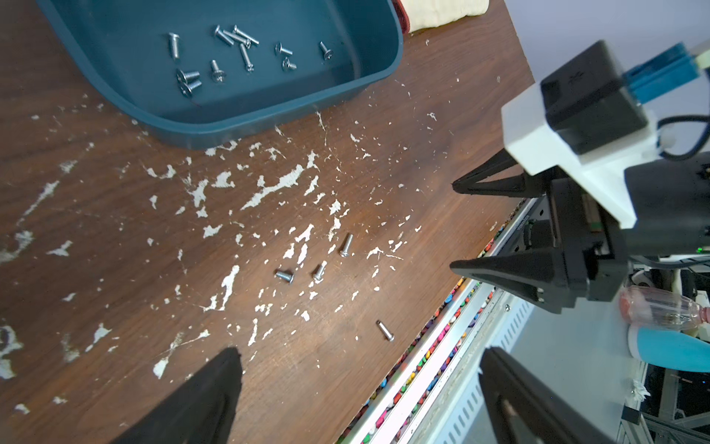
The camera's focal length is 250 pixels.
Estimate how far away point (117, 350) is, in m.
0.168
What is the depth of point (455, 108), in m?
0.376
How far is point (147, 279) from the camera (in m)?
0.180
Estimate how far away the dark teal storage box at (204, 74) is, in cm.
16.6
